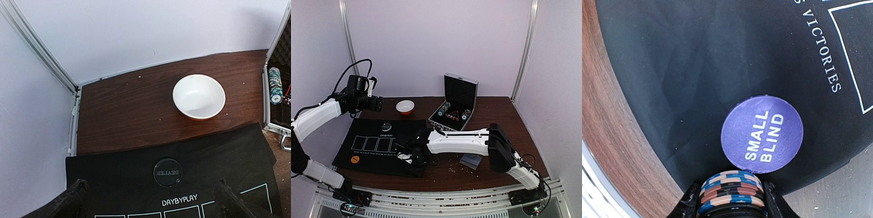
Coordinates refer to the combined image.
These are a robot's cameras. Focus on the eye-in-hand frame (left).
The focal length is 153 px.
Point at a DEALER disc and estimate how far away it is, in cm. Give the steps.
Location: (166, 172)
Edges: (153, 172), (182, 172)
Span in the image = 182 − 153 = 29 px
True span ≈ 6.0 cm
Depth = focal length × true span ÷ span in the image = 153 × 6.0 ÷ 29 = 31.7 cm
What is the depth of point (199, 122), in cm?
34.9
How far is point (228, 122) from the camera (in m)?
0.334
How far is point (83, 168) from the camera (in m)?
0.330
